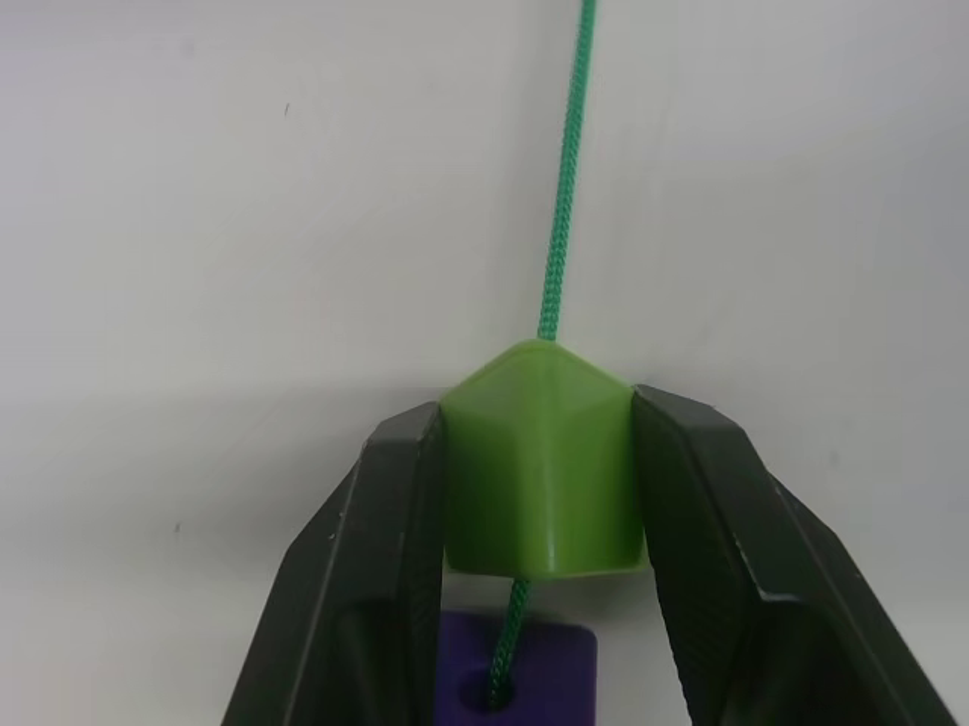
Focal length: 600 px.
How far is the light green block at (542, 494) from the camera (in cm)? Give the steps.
True size ~ 3.5 cm
Endpoints: (533, 341), (547, 578)
Size in the image = sqrt((547 - 533)**2 + (578 - 341)**2) = 237 px
Distance = focal length * true size / size in the image = 600 * 3.5 / 237 = 8.9 cm
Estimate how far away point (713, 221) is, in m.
0.10
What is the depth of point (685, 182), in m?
0.11
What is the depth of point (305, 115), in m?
0.12
